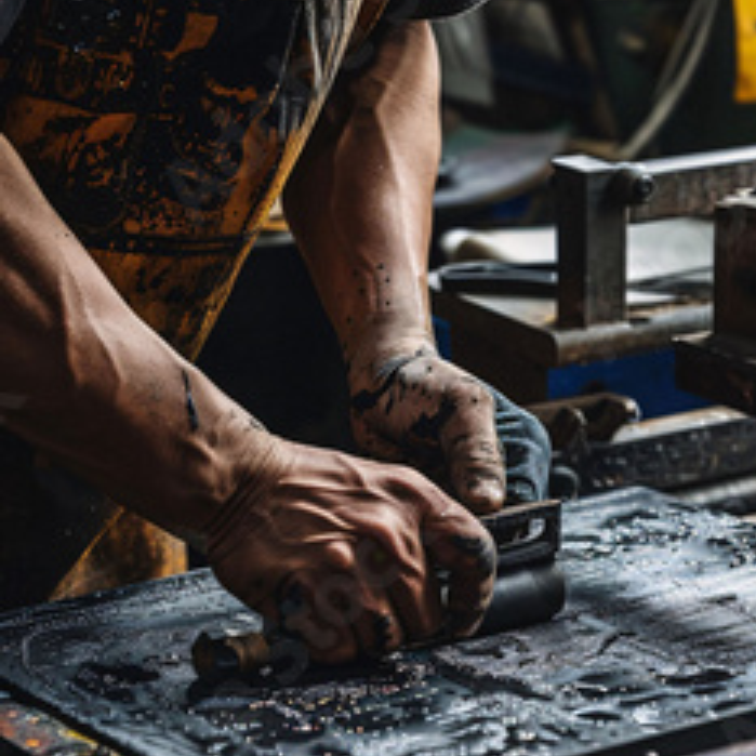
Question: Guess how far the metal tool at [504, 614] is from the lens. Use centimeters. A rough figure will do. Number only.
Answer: 211

